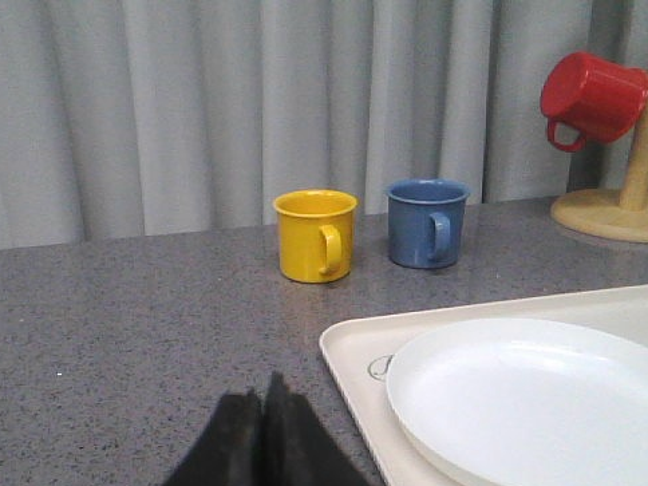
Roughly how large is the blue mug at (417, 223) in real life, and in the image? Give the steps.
Physical span ≈ 6.6 cm
Opposite edges: (389, 224), (463, 222)
Span in the image = √((463 - 389)² + (224 - 222)²) = 74 px
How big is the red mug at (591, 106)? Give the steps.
Physical span ≈ 9.1 cm
Opposite edges: (543, 91), (636, 120)
Span in the image = √((636 - 543)² + (120 - 91)²) = 97 px
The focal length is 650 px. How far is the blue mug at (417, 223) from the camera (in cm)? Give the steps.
Depth = focal length · physical span / span in the image = 650 · 6.6 / 74 = 58.0 cm
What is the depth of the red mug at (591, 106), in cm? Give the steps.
Depth = focal length · physical span / span in the image = 650 · 9.1 / 97 = 61.0 cm
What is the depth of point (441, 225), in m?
0.57
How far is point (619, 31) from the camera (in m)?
0.75
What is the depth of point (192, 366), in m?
0.47
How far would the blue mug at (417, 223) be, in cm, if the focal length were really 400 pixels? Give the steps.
Depth = focal length · physical span / span in the image = 400 · 6.6 / 74 = 35.7 cm
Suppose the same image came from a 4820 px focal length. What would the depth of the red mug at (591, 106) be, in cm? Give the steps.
Depth = focal length · physical span / span in the image = 4820 · 9.1 / 97 = 452.2 cm
